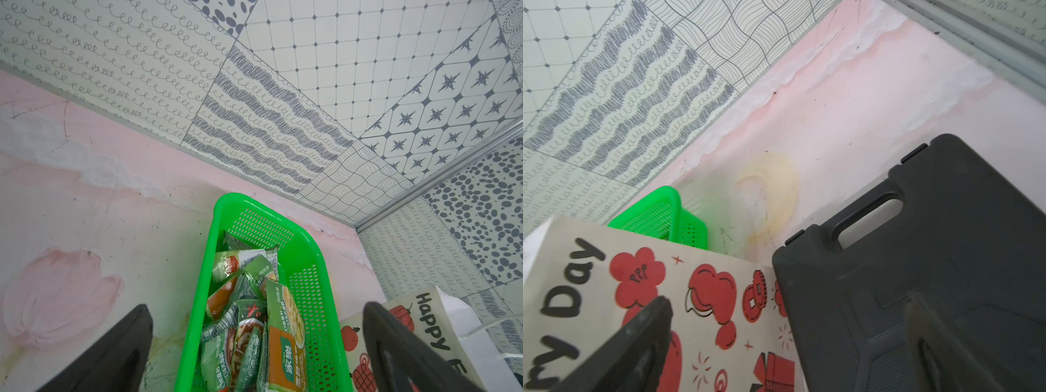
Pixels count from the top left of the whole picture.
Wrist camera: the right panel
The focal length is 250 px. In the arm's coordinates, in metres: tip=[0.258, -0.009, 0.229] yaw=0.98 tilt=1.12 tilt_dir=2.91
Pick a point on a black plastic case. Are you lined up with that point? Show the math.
Black plastic case: pixel (971, 255)
Spot straight below the gripper: (895, 317)
Error right in the image: about 0.064 m
Error up in the image: about 0.038 m
Image right, in the arm's axes = (cos(yaw), sin(yaw)) = (cos(0.98), sin(0.98)) = (0.557, 0.830)
Image up, in the arm's axes = (-sin(yaw), cos(yaw)) = (-0.830, 0.557)
Move = error right * image right + error up * image up = 0.064 * (0.557, 0.830) + 0.038 * (-0.830, 0.557) = (0.004, 0.074) m
New position = tip + move = (0.258, -0.009) + (0.004, 0.074) = (0.262, 0.065) m
Length of the move = sqrt(0.004^2 + 0.074^2) = 0.074 m
Lined up (within 0.02 m)? 0.074 >= 0.02, so no
